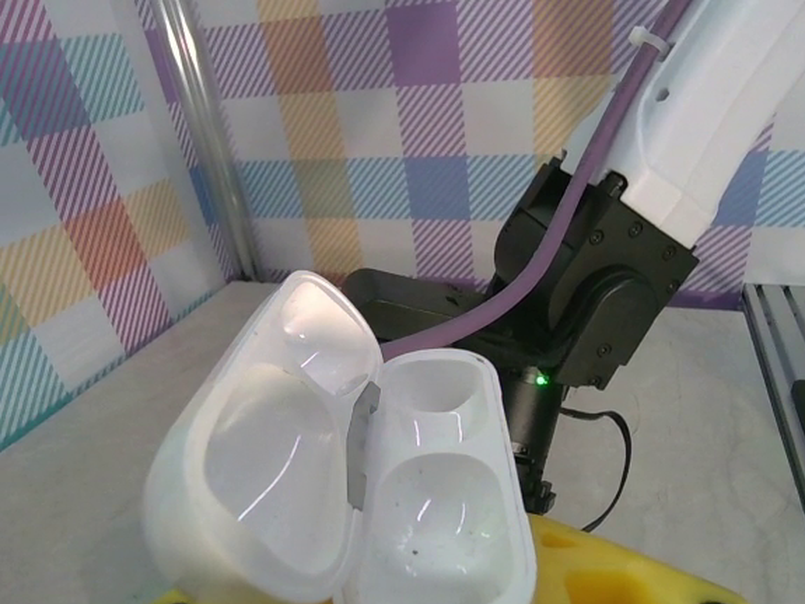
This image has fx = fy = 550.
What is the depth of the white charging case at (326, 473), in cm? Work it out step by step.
Real span ~ 4.0 cm
Endpoints: (189, 405), (535, 577)
Span in pixels = sqrt((535 - 189)**2 + (577 - 405)**2) = 386 px
Depth = focal length * real span / span in pixels = 550 * 4.0 / 386 = 5.7 cm
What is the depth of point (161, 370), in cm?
64.1
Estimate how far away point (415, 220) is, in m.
0.788
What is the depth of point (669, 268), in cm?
23.2
